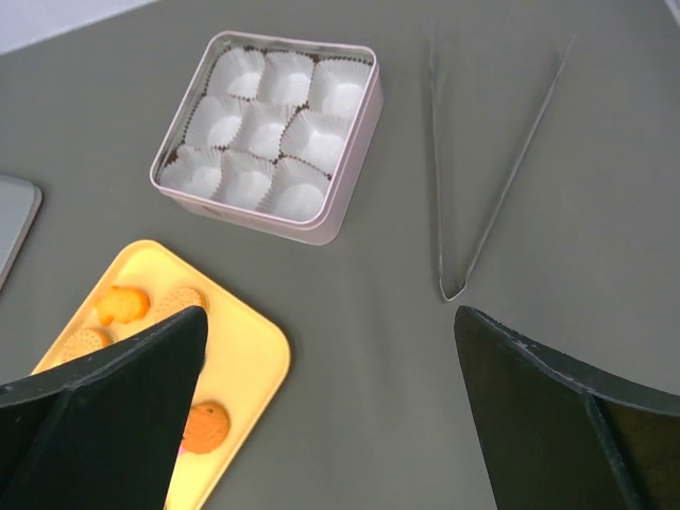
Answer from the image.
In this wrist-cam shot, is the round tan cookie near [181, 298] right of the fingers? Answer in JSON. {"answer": false}
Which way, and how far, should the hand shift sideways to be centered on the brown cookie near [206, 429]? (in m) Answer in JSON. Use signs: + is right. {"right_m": -0.110}
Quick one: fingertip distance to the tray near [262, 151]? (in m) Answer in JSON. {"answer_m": 0.301}
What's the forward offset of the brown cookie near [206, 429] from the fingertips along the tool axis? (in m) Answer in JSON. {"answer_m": 0.036}
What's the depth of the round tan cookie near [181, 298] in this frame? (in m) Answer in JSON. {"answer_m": 0.409}
